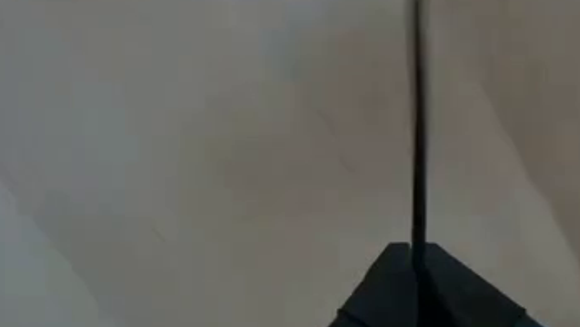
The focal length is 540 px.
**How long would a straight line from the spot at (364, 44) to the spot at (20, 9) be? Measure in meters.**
approx. 0.093 m

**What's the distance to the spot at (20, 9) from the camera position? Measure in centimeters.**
approx. 15.8 cm

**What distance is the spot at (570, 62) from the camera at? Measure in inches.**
approx. 5.5 in

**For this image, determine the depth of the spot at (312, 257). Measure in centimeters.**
approx. 16.0 cm

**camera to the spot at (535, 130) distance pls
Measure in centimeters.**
approx. 14.4 cm

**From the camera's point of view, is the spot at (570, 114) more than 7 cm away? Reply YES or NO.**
YES

